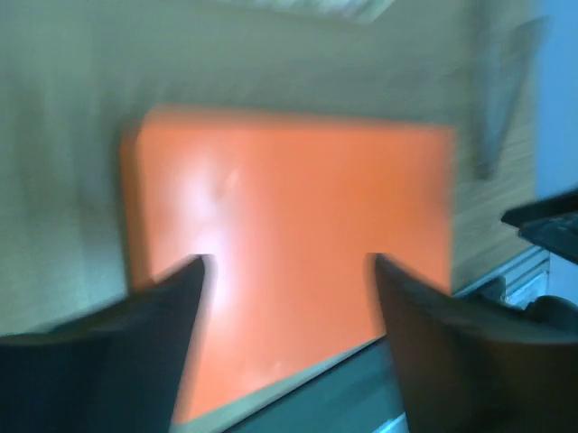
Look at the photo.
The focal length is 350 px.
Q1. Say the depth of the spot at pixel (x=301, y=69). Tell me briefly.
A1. Roughly 13.7 inches.

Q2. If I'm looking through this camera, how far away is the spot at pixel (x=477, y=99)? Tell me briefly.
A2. It's roughly 21.2 inches from the lens.

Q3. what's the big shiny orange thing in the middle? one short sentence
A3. It looks like a flat orange box or case with a glossy surface.

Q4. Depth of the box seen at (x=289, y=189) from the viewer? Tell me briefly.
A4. 10.6 inches from the camera.

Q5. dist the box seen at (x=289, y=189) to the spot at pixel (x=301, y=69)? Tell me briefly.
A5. Straight line: 5.9 inches.

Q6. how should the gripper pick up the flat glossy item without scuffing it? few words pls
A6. grip gently by its edges

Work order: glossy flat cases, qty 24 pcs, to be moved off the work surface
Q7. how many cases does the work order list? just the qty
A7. 24 pcs

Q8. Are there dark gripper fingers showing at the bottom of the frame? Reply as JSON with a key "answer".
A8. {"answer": "yes"}

